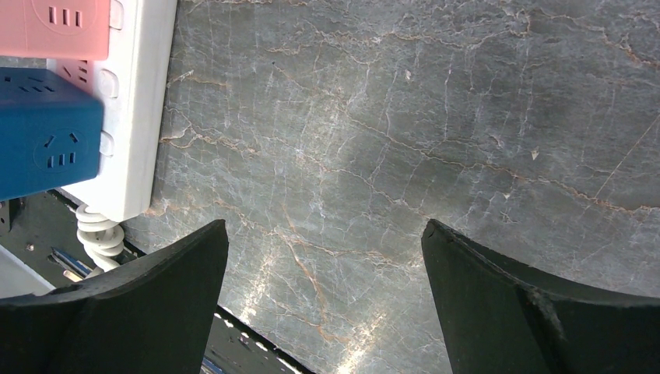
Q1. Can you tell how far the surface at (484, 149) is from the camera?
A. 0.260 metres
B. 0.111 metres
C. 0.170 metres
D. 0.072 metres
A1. C

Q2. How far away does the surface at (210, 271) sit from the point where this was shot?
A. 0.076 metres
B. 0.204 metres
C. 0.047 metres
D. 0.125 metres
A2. D

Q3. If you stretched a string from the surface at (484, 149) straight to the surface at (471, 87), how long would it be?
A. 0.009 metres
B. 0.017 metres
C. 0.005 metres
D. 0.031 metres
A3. D

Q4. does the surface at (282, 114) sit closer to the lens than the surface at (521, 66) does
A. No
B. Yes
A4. A

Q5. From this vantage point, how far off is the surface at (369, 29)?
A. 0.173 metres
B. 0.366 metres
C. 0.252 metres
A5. A

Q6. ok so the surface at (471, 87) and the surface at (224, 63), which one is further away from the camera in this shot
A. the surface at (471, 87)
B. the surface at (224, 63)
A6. B

